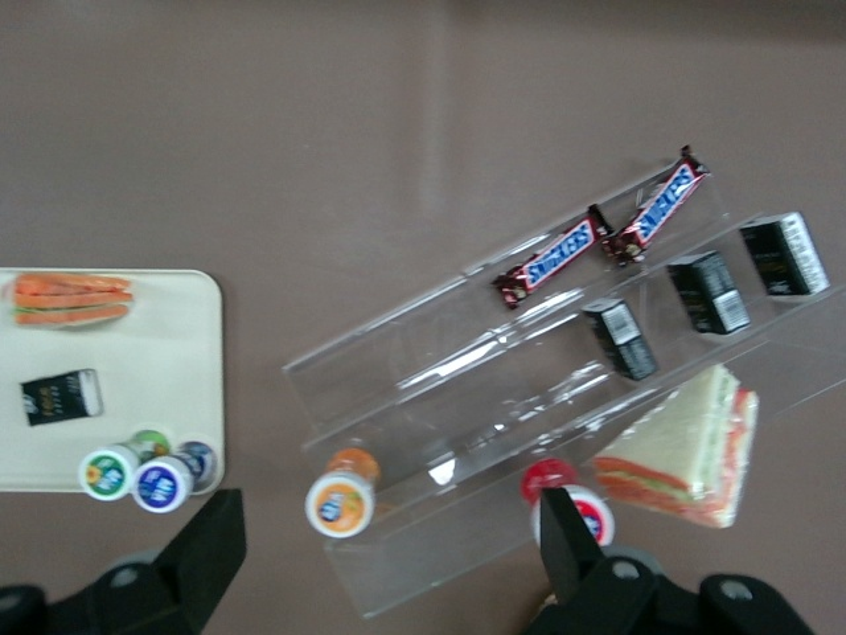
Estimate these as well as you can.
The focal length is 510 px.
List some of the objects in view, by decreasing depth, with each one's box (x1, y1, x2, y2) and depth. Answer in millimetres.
white tray: [0, 270, 225, 492], 605 mm
clear plastic tray: [286, 177, 846, 615], 599 mm
small black box: [21, 369, 103, 426], 579 mm
chocolate bar: [603, 146, 710, 267], 549 mm
chocolate bar: [492, 205, 611, 308], 549 mm
sandwich: [12, 273, 134, 327], 526 mm
small black box: [740, 212, 829, 296], 459 mm
small black box: [583, 299, 657, 380], 457 mm
small black box: [668, 251, 750, 335], 453 mm
orange capped bottle: [305, 447, 381, 538], 436 mm
sandwich: [594, 364, 759, 528], 367 mm

